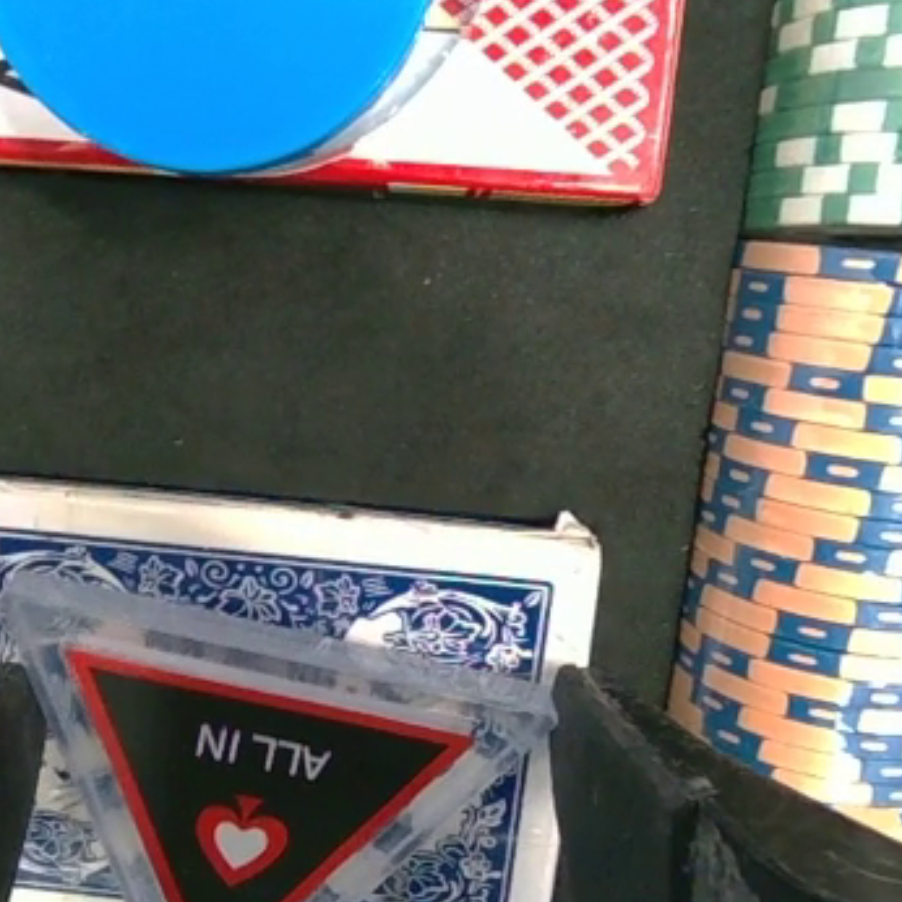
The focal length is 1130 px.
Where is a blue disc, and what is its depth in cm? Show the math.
Position in the image: (136, 9)
Edge pixels: (1, 46), (413, 46)
Apparent size = 413 - 1 = 412 px
True size ~ 4.3 cm
Distance from the camera = focal length * true size / apparent size = 1130 * 4.3 / 412 = 11.8 cm
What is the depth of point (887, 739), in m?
0.14
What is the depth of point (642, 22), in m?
0.13
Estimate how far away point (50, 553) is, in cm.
15.0
